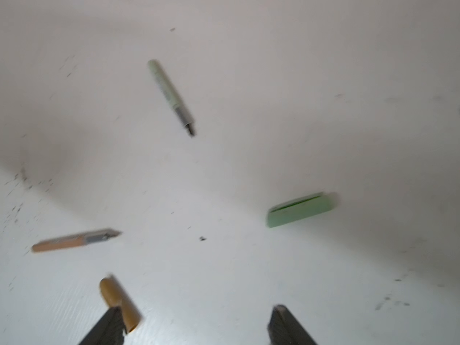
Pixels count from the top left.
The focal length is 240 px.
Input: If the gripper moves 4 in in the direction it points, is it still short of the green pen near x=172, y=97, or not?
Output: yes
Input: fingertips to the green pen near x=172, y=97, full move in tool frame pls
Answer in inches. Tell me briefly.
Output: Go 1.2 in left, 1.6 in up and 10.0 in forward.
